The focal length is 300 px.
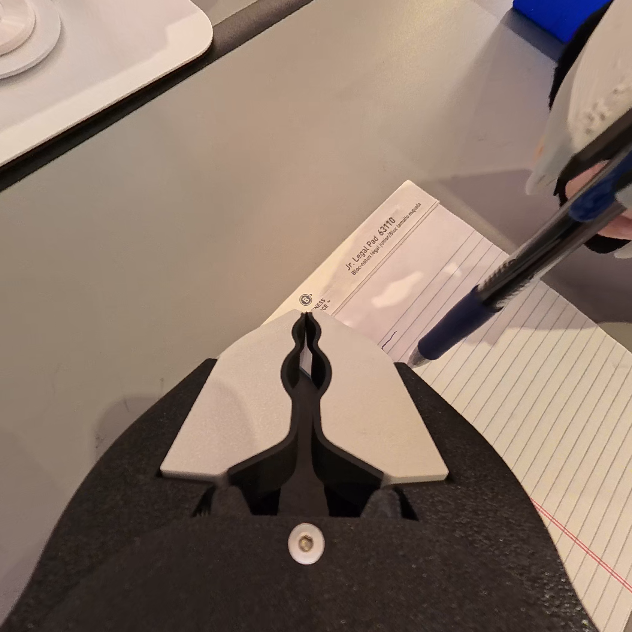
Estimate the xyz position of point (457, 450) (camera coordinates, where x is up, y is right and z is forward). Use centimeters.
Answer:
(-3.1, 3.2, 6.9)

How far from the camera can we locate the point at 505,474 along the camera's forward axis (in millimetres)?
64

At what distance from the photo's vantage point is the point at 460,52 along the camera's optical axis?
0.23 m

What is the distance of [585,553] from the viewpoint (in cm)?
13.2

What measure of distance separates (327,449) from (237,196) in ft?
0.48

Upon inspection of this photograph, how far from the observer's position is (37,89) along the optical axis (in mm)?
170

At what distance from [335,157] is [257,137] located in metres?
0.05

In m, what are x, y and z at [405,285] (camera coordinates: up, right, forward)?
(0.016, 0.048, 0.165)

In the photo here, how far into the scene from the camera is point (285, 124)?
0.19 metres

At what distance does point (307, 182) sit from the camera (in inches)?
7.04

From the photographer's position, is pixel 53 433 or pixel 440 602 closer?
pixel 440 602

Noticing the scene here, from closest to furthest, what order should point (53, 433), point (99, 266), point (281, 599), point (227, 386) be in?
point (281, 599), point (227, 386), point (53, 433), point (99, 266)

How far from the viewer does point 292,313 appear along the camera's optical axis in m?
0.12

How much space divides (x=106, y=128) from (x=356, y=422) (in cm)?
20.8

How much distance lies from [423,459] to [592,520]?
0.459 feet

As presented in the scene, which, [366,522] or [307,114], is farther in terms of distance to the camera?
[307,114]

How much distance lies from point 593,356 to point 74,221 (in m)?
0.28

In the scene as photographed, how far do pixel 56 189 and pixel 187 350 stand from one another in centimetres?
11.1

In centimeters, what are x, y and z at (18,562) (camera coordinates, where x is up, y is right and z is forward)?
(-9.2, -11.1, 10.5)

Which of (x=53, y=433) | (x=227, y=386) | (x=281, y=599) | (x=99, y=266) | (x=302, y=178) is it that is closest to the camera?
(x=281, y=599)

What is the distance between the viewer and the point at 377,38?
0.23 meters

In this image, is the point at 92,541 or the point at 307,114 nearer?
the point at 92,541

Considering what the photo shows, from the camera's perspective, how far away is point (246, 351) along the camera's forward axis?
9.8 centimetres
